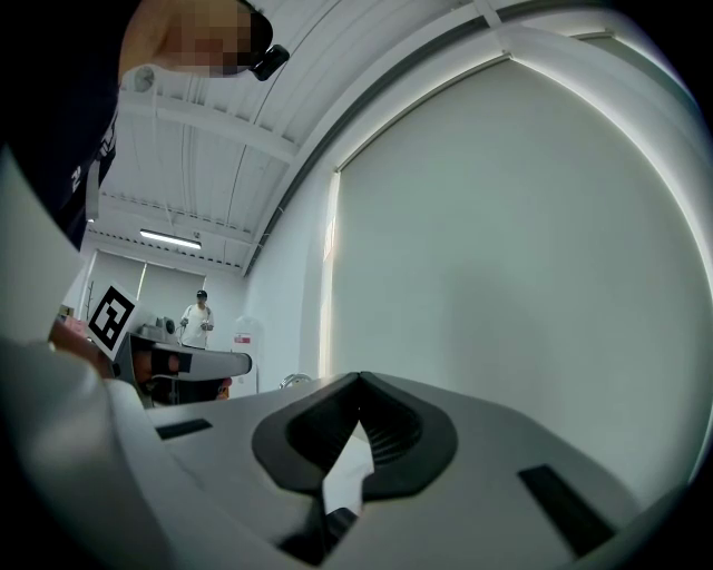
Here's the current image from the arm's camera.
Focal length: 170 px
Prompt: Please identify which of the spot at pixel (302, 188) and the spot at pixel (230, 209) is nearest the camera.
A) the spot at pixel (230, 209) B) the spot at pixel (302, 188)
Response: B

Prompt: Let me know the depth of the spot at pixel (417, 192).
A) 14 centimetres B) 24 centimetres C) 41 centimetres D) 70 centimetres
Response: D

Prompt: Is it the spot at pixel (475, 169) or the spot at pixel (309, 320) that's closer to the camera?
A) the spot at pixel (475, 169) B) the spot at pixel (309, 320)
Response: A

Prompt: How far is the spot at pixel (353, 322) from where the picture was taken?
A) 53 centimetres B) 34 centimetres C) 22 centimetres D) 81 centimetres
Response: D

